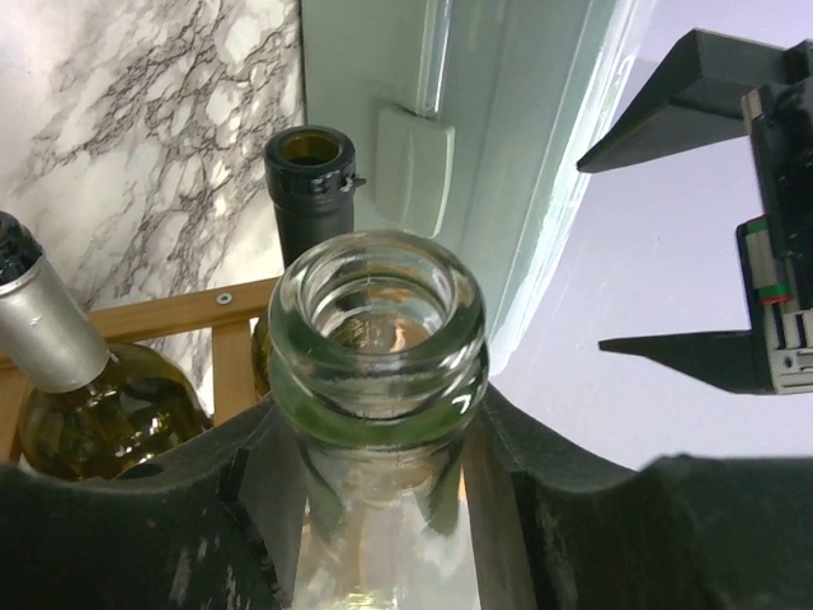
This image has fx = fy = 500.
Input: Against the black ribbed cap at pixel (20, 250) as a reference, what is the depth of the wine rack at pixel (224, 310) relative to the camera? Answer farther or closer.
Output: farther
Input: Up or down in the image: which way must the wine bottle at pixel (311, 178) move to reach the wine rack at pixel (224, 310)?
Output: down
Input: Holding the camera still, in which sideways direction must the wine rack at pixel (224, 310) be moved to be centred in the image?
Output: right
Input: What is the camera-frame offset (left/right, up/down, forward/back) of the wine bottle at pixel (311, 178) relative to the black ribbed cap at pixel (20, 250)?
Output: right 3.8 inches; up 0.8 inches; back 0.2 inches
